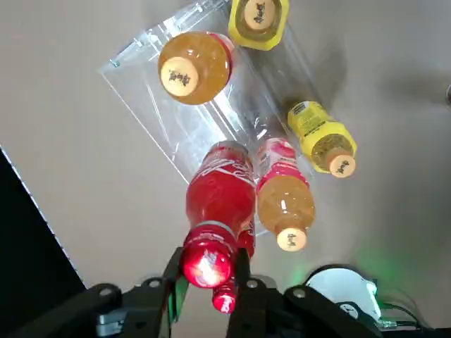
<question>Any idea how wide the cap @ (179, 75) is in cm?</question>
<answer>I'd estimate 2.9 centimeters.</answer>
<question>How far away does the cap @ (179, 75) sit from the point where this was shot in cm?</question>
<answer>20.3 centimeters from the camera.</answer>
